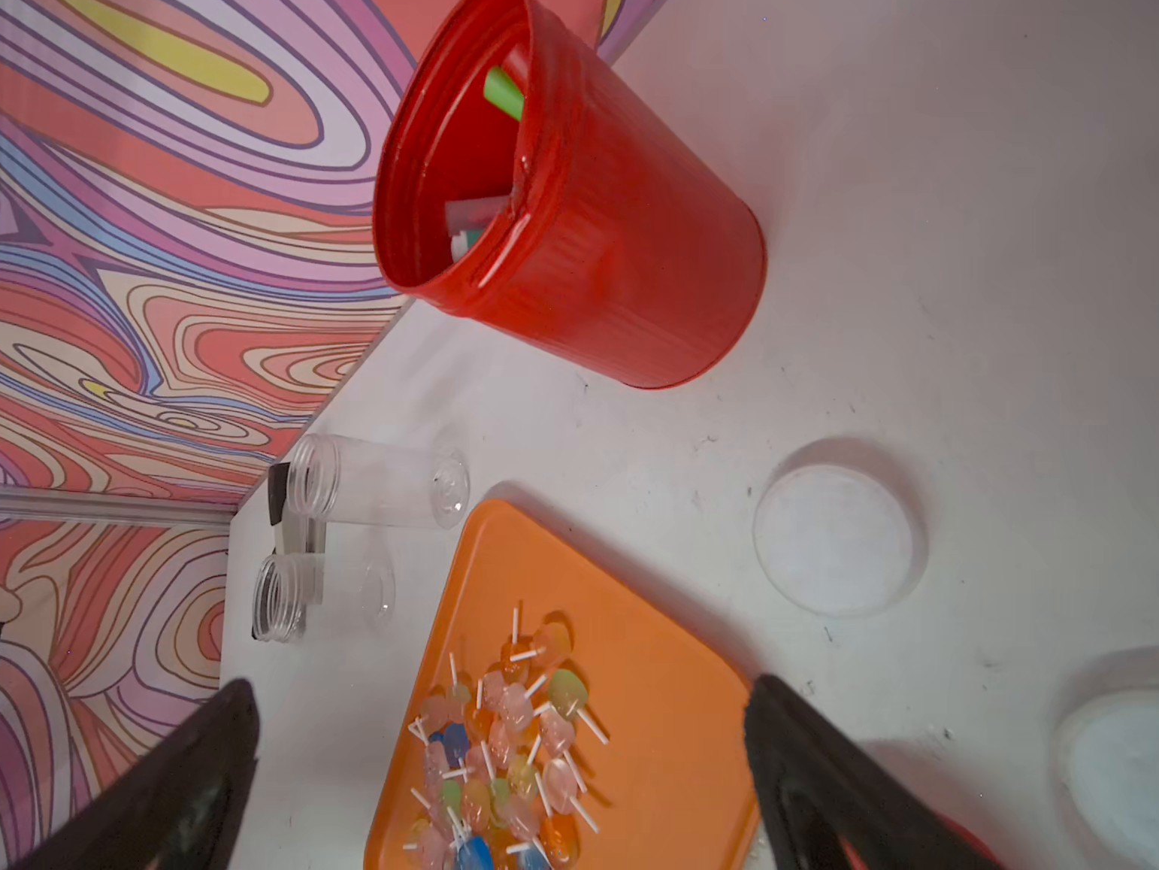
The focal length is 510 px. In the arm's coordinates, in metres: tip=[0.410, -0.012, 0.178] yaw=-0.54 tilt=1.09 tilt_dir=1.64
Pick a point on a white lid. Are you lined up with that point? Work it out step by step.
White lid: at (839, 536)
Going straight down, the gripper lands at: (819, 662)
Gap right in the image ≈ 0.020 m
Gap up in the image ≈ 0.043 m
Image right, in the arm's axes = (cos(yaw), sin(yaw)) = (cos(-0.54), sin(-0.54)) = (0.858, -0.514)
Image up, in the arm's axes = (-sin(yaw), cos(yaw)) = (0.514, 0.858)
Move = gap right × image right + gap up × image up = 0.020 × (0.858, -0.514) + 0.043 × (0.514, 0.858) = (0.039, 0.027) m
Goal = tip + move = (0.410, -0.012) + (0.039, 0.027) = (0.449, 0.015) m
Distance to move = √(0.039² + 0.027²) = 0.047 m
Lined up (within 0.02 m)? 0.047 ≥ 0.02, so no
